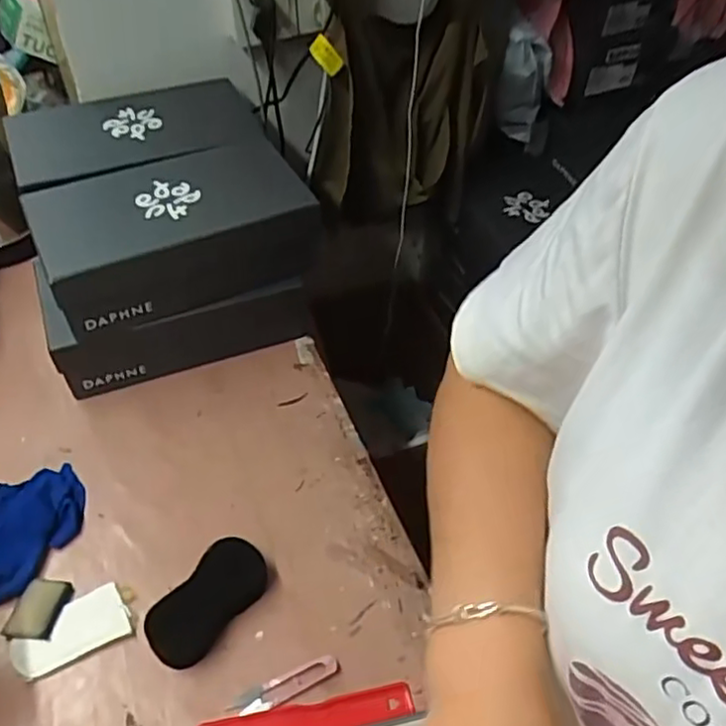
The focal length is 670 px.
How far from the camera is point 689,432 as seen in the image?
233mm

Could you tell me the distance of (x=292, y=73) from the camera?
981 mm

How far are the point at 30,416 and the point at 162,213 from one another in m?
0.285

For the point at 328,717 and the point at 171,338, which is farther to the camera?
the point at 171,338

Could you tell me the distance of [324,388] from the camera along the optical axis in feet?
2.707

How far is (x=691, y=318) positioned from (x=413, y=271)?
1205 millimetres

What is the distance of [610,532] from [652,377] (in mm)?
62

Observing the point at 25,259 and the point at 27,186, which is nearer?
the point at 27,186

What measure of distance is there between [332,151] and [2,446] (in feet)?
2.123

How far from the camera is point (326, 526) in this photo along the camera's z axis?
69.9 centimetres

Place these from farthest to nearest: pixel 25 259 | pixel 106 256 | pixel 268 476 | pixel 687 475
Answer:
1. pixel 25 259
2. pixel 268 476
3. pixel 106 256
4. pixel 687 475

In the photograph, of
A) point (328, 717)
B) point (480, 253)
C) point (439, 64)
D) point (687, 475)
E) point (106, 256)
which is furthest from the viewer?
point (480, 253)

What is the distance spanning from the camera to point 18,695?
0.574 m

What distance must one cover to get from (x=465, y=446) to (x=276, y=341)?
0.523 metres

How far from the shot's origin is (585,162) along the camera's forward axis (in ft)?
4.124

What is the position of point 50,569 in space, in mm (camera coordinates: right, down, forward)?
(-311, 206, 648)

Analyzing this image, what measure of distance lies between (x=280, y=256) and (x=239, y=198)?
0.077 m

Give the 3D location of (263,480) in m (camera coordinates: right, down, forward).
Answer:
(-0.111, 0.131, 0.733)

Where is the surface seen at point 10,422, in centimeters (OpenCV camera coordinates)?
(-40.6, 6.8, 75.8)

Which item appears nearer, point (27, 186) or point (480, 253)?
point (27, 186)

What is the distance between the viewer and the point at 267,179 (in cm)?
80.2

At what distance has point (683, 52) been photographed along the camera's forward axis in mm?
1279

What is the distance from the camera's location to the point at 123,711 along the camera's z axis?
0.571m
